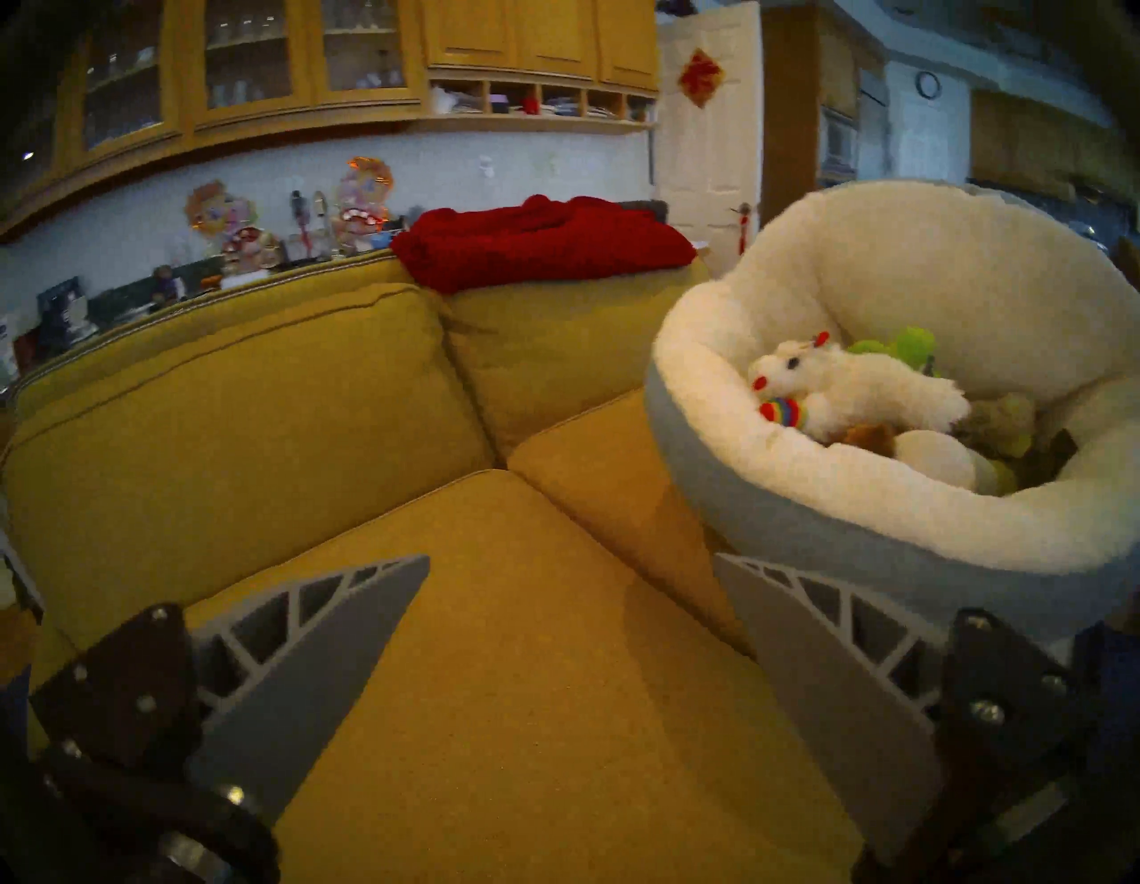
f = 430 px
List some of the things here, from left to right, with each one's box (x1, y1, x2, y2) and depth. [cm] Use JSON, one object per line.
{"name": "yellow sofa", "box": [2, 262, 860, 884], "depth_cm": 29.6}
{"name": "wooden cabinet", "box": [305, 0, 423, 104], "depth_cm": 129.3}
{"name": "red blanket", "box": [391, 196, 696, 294], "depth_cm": 64.3}
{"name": "wooden cabinet", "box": [422, 0, 517, 69], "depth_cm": 142.7}
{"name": "wooden cabinet", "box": [514, 0, 597, 78], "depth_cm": 162.1}
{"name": "wooden cabinet", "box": [596, 0, 658, 90], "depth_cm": 186.9}
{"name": "white door", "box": [654, 2, 763, 276], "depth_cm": 233.7}
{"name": "red door decoration", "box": [678, 49, 725, 109], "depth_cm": 214.4}
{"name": "white plush toy", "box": [749, 332, 970, 443], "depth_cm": 30.5}
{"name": "striped rainbow ball", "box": [759, 397, 806, 428], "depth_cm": 29.4}
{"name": "wooden cabinet", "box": [818, 10, 859, 119], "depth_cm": 268.0}
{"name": "green plush toy", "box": [847, 327, 939, 377], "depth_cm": 30.6}
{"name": "white door", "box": [891, 94, 951, 180], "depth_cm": 335.3}
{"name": "round wall clock", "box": [915, 71, 942, 100], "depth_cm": 302.7}

